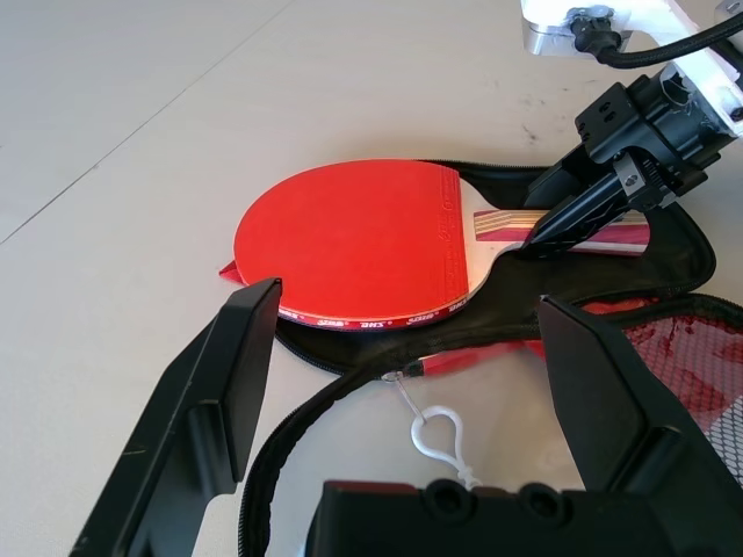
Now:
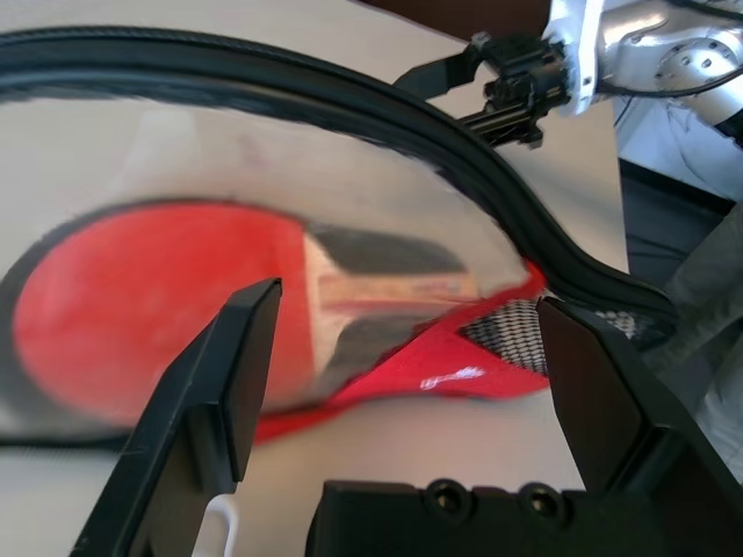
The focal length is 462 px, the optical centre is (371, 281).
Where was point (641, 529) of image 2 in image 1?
on the gripper
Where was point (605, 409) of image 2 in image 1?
on the gripper
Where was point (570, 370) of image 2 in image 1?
on the gripper
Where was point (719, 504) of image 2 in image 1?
on the gripper
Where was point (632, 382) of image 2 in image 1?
on the gripper
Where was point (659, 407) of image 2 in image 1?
on the gripper
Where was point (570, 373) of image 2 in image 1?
on the gripper
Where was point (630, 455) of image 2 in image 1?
on the gripper
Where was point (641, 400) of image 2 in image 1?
on the gripper
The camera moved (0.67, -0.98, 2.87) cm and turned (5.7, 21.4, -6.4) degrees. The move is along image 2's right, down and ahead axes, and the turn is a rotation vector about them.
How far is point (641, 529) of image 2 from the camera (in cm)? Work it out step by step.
Match in image 1: it moves with the camera, so can't triangulate
Depth: about 5.8 cm
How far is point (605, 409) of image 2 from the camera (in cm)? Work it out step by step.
Match in image 1: it moves with the camera, so can't triangulate
Depth: about 9.2 cm
